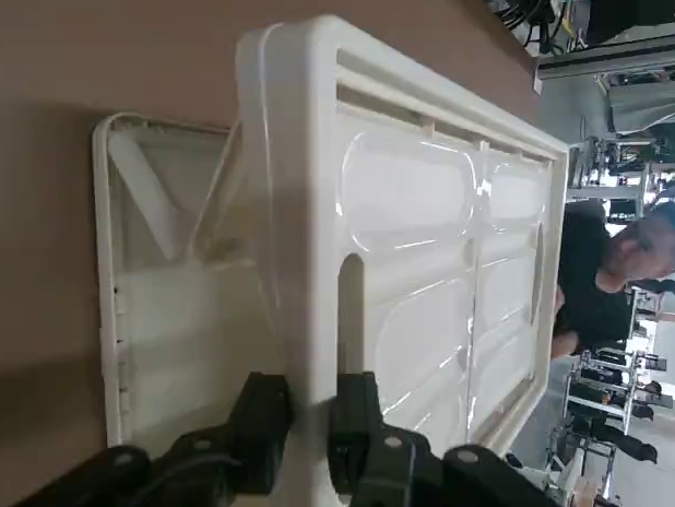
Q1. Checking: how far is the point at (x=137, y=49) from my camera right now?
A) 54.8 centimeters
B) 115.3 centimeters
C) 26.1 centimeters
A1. C) 26.1 centimeters

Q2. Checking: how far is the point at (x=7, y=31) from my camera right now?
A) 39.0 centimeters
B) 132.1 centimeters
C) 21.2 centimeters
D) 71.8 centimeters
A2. C) 21.2 centimeters

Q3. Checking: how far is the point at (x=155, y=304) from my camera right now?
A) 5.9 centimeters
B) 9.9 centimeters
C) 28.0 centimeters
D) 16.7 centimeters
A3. C) 28.0 centimeters

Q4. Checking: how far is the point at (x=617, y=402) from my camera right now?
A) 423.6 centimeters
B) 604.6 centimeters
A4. B) 604.6 centimeters

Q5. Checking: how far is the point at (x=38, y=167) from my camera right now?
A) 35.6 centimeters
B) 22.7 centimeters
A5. B) 22.7 centimeters

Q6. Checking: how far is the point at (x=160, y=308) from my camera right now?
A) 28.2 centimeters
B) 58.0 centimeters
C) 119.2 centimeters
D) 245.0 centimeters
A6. A) 28.2 centimeters

